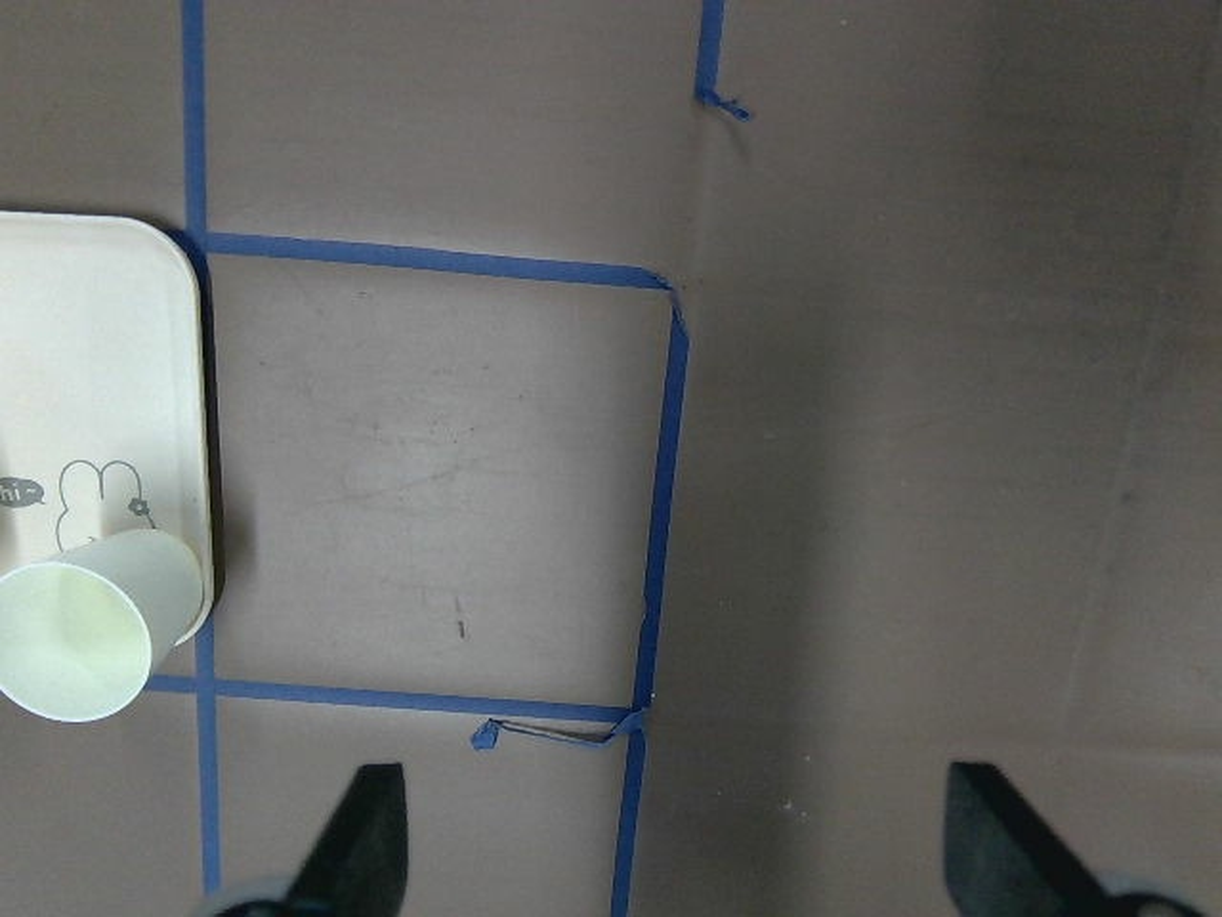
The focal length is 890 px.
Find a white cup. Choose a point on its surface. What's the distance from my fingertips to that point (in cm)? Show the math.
Where the fingertips would meet: pixel (684, 779), depth: about 16.0 cm
White cup: pixel (96, 616), depth: about 45.4 cm
Forward = object depth - fingertip depth = 45.4 - 16.0 = 29.4 cm
Right of the fingertips: about -27.9 cm
Down from the fingertips: about 2.1 cm
Distance = sqrt(forward^2 + right^2 + down^2) = sqrt(29.4^2 + (-27.9)^2 + 2.1^2) = 40.6 cm
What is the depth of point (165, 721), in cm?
49.1
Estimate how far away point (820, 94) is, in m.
0.417
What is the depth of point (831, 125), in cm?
42.1
